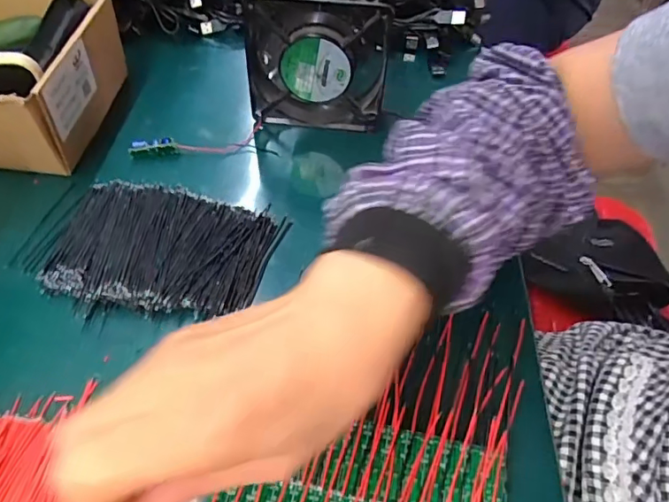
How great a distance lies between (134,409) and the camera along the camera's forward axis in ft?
0.553

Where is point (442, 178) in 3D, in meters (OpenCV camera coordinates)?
(0.052, -0.035, 0.248)

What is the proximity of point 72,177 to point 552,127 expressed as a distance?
0.375 meters

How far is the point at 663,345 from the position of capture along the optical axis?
40.6 centimetres

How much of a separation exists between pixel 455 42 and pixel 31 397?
50.7cm

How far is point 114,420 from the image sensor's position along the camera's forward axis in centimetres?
16.7

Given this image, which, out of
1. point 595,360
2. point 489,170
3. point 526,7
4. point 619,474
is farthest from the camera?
point 526,7

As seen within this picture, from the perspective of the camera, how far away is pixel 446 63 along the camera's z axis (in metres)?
0.540

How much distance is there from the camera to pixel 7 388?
315mm

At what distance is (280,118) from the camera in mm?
477

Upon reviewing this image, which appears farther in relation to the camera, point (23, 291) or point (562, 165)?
point (23, 291)

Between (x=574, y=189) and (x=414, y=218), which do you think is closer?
(x=414, y=218)

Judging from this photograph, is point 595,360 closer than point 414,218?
No

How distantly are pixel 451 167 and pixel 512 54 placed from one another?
0.353ft

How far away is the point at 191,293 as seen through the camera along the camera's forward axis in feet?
1.122

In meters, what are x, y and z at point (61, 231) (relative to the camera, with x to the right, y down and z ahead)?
(-0.212, -0.015, 0.385)

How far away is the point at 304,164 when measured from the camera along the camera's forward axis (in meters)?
0.514

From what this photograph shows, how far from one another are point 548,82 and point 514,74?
2.0 centimetres

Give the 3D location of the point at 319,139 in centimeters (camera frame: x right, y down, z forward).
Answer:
(-1.4, -10.8, 49.1)

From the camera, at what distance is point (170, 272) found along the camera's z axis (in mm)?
350

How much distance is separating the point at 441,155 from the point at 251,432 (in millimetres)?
162

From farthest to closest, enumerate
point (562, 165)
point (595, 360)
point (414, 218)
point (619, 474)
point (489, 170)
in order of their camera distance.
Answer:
point (595, 360), point (619, 474), point (562, 165), point (489, 170), point (414, 218)

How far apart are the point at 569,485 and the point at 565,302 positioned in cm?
31.1
